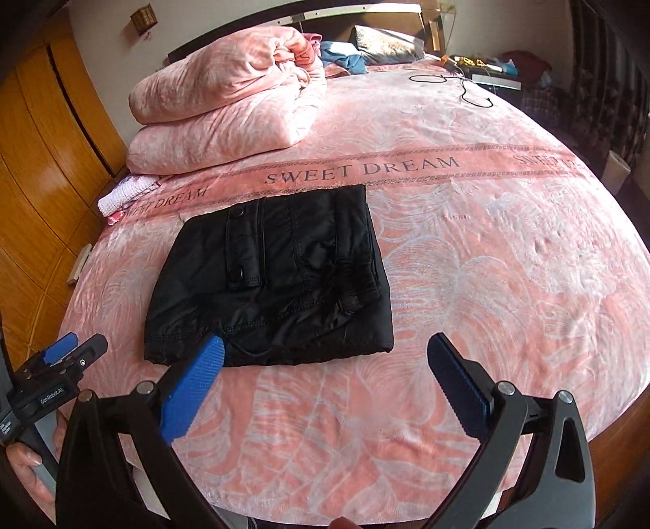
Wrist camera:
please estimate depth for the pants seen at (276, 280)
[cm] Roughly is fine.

The pants seen at (276, 280) has a depth from the camera of 26 centimetres.

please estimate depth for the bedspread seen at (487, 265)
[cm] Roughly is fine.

The bedspread seen at (487, 265) has a depth from the camera of 30 centimetres.

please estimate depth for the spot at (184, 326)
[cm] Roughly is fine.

The spot at (184, 326) has a depth from the camera of 25 centimetres.

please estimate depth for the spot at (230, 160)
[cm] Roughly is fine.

The spot at (230, 160) has a depth from the camera of 61 centimetres.

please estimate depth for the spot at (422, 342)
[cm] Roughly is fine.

The spot at (422, 342) has a depth from the camera of 26 centimetres.

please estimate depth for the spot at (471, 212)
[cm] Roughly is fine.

The spot at (471, 212) has a depth from the camera of 35 centimetres.

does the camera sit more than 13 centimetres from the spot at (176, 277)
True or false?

true

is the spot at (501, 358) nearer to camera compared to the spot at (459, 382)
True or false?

false

